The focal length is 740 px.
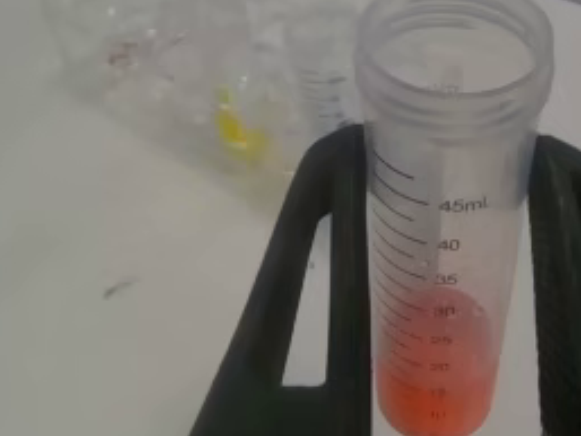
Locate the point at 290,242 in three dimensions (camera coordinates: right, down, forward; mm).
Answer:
(0, 3, 103)

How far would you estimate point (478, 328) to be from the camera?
140 millimetres

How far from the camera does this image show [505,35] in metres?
0.114

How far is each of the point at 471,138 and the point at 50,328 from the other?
0.298 m

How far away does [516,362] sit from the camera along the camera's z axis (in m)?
0.308

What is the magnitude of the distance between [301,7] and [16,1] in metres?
0.224

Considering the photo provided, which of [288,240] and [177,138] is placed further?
[177,138]

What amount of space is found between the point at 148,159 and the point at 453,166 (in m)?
0.338

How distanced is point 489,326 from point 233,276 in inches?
9.16

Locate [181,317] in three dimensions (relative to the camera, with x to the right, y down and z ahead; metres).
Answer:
(-0.049, 0.046, 0.354)

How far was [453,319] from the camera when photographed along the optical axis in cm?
13.6

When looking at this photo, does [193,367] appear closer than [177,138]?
Yes

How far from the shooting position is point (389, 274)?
135mm

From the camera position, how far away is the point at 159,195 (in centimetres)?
41.2

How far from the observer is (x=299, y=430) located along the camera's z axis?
0.253ft

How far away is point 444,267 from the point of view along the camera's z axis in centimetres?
12.8

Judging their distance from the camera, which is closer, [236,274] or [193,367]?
[193,367]

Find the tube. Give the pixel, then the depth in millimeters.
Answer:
[444,206], 119 millimeters
